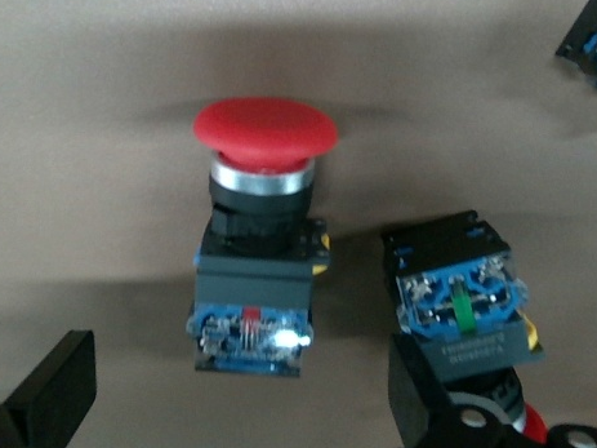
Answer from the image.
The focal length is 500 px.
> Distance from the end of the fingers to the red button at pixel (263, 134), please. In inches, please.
3.1
